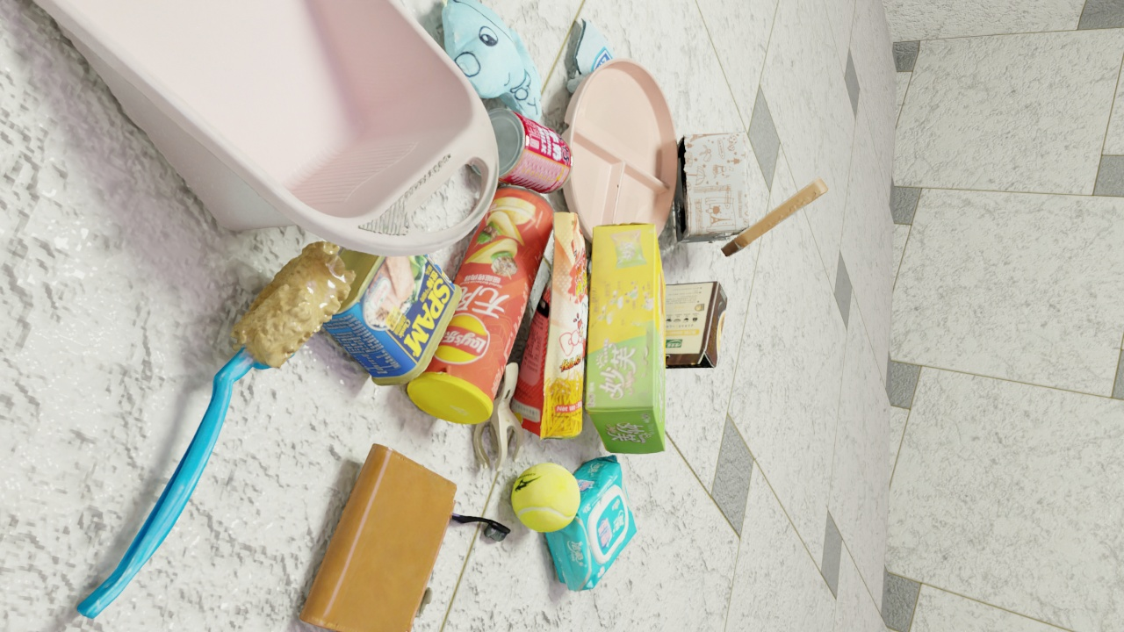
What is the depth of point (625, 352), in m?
0.83
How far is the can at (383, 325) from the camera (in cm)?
61.2
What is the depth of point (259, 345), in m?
0.46
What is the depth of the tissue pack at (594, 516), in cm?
86.2
